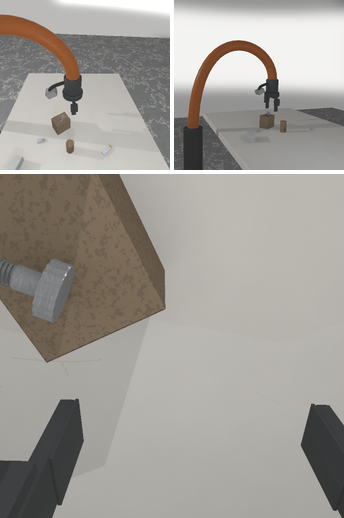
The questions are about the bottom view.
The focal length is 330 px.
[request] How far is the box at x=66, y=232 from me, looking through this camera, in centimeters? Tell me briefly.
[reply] Close to 10.5 cm.
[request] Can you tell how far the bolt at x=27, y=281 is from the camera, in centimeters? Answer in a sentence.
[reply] Its depth is about 9.8 cm.
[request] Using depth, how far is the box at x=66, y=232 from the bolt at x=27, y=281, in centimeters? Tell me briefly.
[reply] Around 2.1 cm, point to point.
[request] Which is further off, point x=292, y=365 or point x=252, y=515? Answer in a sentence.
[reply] It would be point x=252, y=515.
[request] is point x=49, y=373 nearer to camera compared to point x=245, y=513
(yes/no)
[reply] Yes.
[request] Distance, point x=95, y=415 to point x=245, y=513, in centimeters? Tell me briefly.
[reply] Somewhere around 14.9 cm.
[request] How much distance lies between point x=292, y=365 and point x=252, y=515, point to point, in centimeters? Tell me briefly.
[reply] ~13.9 cm
